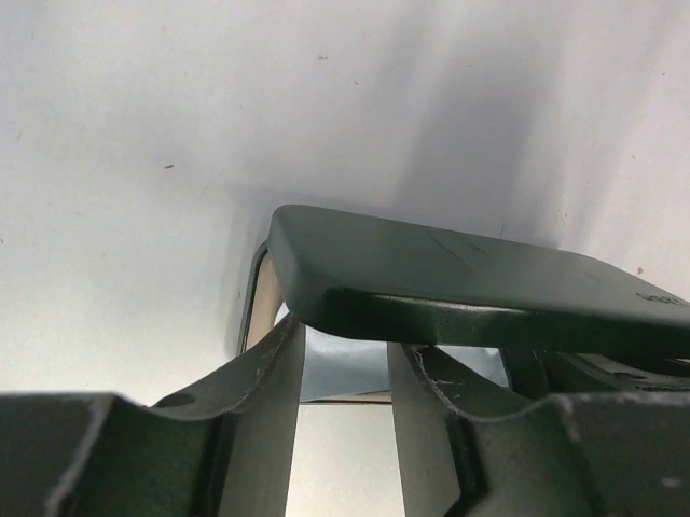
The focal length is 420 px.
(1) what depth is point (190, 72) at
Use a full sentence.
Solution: The camera's distance to point (190, 72) comes out to 0.151 m.
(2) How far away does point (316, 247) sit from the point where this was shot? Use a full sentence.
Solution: Point (316, 247) lies at roughly 0.117 m from the camera.
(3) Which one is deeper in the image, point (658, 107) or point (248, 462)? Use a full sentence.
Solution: Between point (248, 462) and point (658, 107), the more distant from the lens is point (658, 107).
